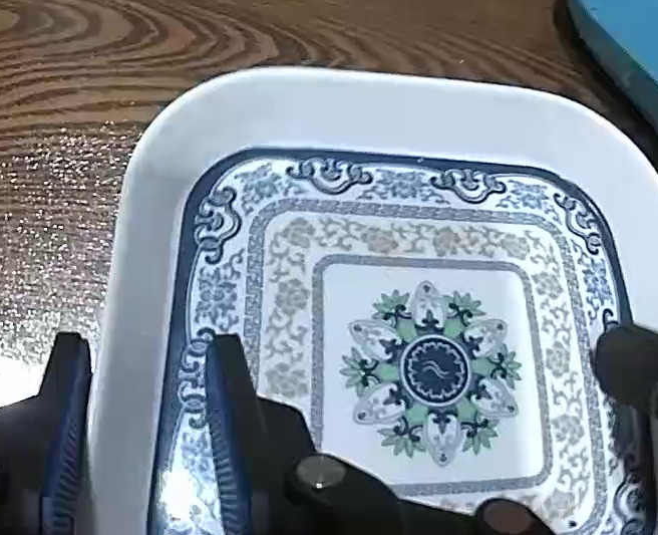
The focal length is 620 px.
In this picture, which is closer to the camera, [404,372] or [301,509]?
[301,509]

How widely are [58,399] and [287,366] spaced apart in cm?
5.3

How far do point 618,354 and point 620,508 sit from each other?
0.037 metres

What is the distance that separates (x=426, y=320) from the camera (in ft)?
0.472

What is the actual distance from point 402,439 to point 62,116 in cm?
12.1

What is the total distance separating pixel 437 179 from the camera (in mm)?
161

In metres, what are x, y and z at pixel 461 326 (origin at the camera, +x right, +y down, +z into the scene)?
(0.032, 0.014, 0.145)

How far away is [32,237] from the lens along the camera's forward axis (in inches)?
5.39

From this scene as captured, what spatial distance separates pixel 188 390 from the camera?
12.6 cm

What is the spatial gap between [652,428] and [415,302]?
72 millimetres

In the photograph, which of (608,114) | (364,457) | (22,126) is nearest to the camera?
(364,457)

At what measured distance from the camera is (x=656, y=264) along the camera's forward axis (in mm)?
152

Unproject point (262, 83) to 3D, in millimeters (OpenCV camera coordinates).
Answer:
(-16, -45, 147)

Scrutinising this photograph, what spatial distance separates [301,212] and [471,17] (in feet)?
0.365

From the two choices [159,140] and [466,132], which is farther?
[466,132]

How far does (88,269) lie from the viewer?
13.7cm

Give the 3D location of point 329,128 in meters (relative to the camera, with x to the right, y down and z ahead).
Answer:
(0.001, -0.035, 0.157)

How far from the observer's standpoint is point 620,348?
0.135 metres

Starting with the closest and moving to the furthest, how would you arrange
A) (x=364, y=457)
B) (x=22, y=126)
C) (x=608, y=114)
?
(x=364, y=457) → (x=22, y=126) → (x=608, y=114)

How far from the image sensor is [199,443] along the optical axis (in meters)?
0.121

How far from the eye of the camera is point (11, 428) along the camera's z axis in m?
0.084

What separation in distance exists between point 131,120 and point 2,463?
10.7 cm
